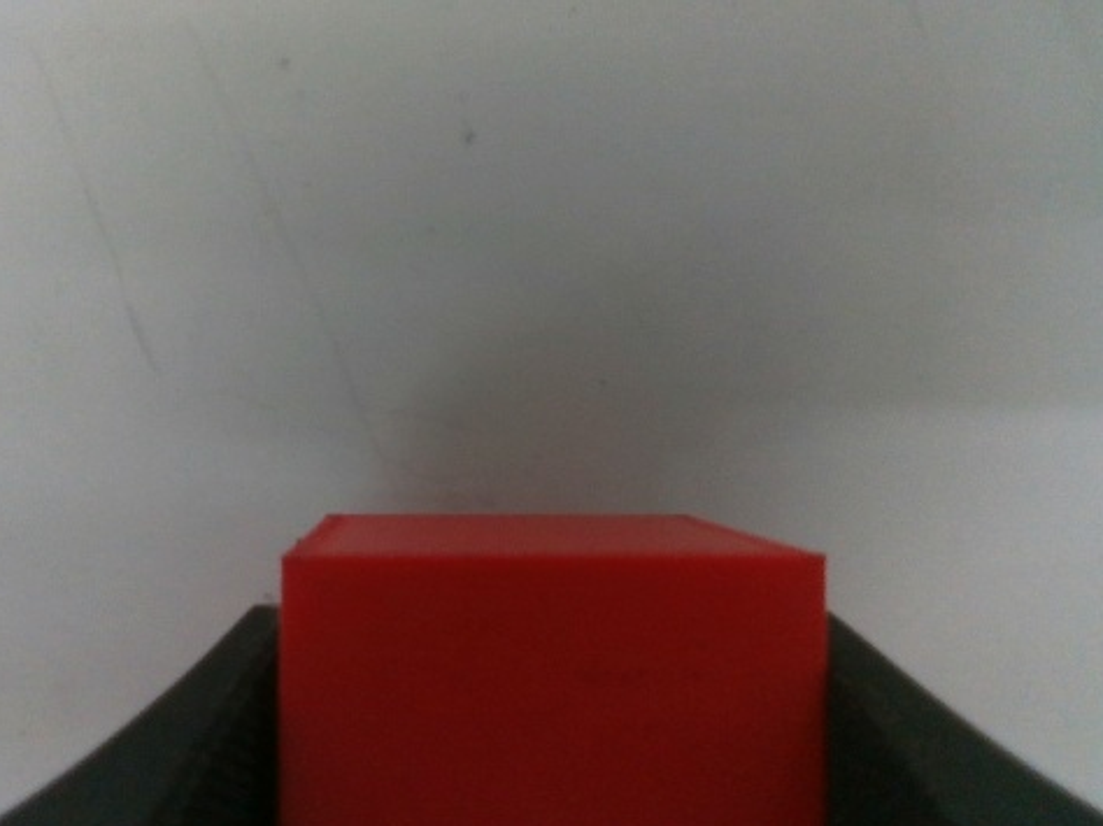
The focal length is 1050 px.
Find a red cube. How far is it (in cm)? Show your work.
Pixel: (552, 666)
Edges: (280, 677), (824, 677)
Size in pixels = 824 - 280 = 544 px
Physical size ≈ 5.2 cm
Distance = focal length × physical size / size in pixels = 1050 × 5.2 / 544 = 10.0 cm
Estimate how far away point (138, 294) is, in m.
0.150
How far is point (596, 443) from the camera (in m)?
0.154
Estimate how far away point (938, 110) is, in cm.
16.4
